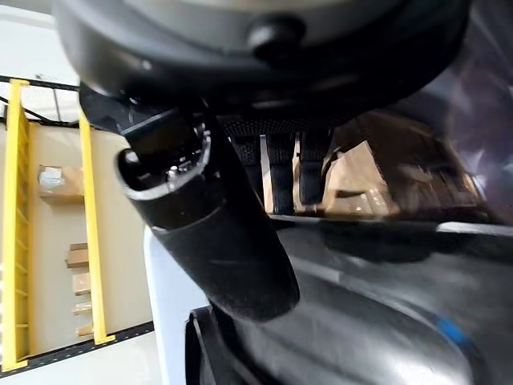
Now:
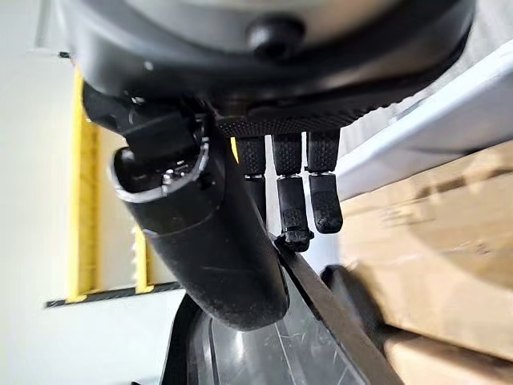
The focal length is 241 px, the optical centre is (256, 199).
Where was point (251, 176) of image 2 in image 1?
moved
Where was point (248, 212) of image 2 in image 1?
on the gripper
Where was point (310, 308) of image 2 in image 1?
moved
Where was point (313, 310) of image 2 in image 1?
moved
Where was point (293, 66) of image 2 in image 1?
on the gripper
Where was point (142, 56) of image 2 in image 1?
on the gripper
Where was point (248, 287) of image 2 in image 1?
on the gripper
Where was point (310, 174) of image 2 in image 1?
moved
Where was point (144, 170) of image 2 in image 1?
on the gripper
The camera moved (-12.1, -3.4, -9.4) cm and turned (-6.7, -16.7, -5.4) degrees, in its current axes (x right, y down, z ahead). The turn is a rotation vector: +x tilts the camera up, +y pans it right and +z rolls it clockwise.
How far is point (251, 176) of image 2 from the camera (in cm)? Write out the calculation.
Match in image 1: it moved, so can't triangulate
Estimated depth ≈ 15.2 cm
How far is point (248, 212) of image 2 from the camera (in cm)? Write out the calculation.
Match in image 1: it moves with the camera, so can't triangulate
Estimated depth ≈ 6.9 cm
